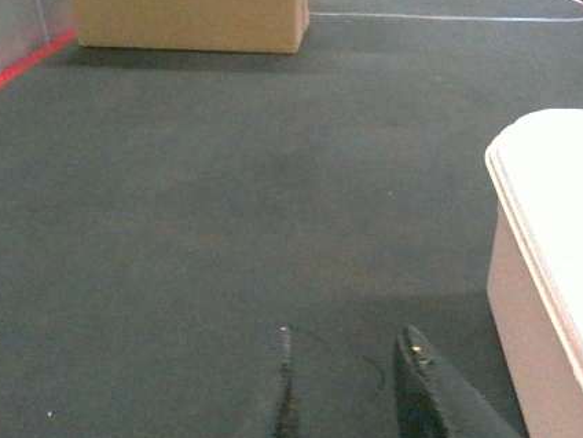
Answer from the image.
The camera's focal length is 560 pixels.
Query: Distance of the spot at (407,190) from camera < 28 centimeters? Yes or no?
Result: No.
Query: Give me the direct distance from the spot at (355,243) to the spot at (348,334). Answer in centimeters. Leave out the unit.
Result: 13.4
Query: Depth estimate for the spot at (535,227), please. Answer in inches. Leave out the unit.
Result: 12.0
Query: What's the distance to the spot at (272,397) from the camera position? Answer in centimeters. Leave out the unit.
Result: 8.3
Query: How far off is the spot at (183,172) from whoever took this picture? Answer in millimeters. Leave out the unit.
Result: 698
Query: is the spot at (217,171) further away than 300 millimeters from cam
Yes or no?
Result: Yes.
